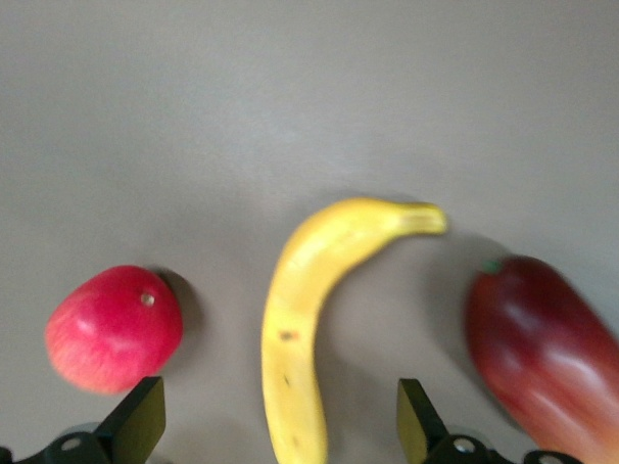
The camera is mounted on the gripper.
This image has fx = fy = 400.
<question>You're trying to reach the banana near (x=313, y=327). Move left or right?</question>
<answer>right</answer>
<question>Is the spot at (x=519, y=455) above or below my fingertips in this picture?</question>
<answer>below</answer>
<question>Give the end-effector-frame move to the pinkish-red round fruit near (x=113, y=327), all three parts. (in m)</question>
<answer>left 0.099, up 0.012, forward 0.062</answer>
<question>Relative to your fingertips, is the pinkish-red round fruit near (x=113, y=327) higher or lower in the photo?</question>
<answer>higher</answer>
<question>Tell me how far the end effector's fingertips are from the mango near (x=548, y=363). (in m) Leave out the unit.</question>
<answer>0.124</answer>
